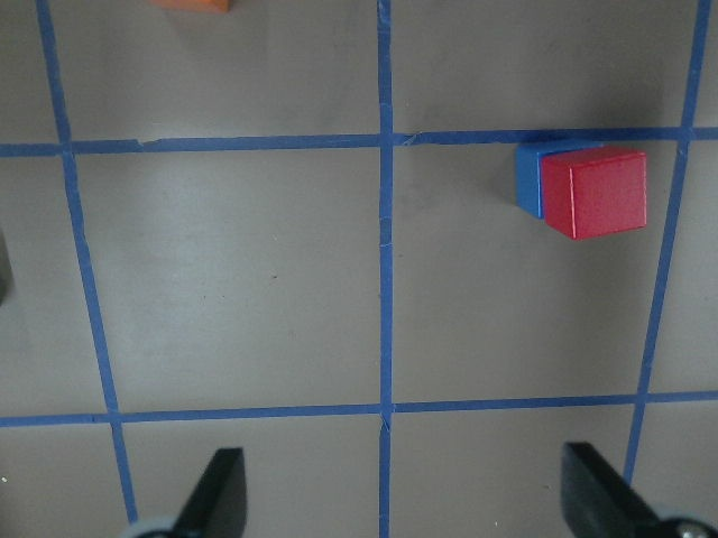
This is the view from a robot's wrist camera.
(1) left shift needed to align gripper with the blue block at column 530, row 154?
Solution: no
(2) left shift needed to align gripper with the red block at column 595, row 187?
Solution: no
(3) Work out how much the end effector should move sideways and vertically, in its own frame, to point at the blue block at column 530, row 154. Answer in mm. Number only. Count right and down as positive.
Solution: (109, -116)
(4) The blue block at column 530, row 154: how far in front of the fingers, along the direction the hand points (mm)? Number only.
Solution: 231
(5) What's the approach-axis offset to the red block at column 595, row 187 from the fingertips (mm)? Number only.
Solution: 176
